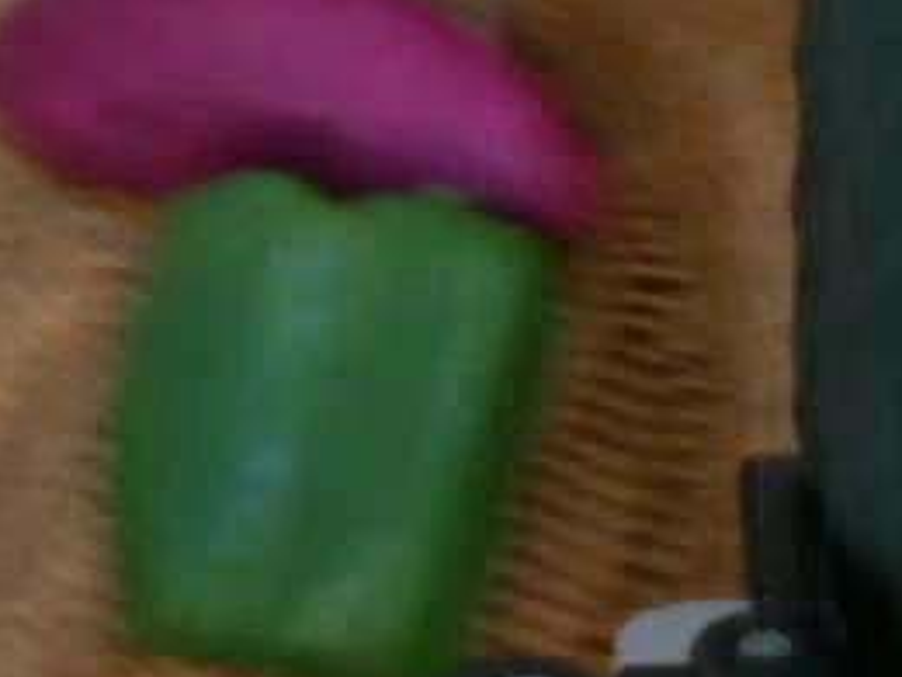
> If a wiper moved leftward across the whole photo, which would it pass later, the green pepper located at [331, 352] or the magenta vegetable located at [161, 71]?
the magenta vegetable
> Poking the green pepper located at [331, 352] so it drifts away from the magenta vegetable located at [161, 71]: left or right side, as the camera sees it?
left
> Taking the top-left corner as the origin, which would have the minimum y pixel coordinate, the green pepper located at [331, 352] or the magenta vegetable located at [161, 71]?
the magenta vegetable
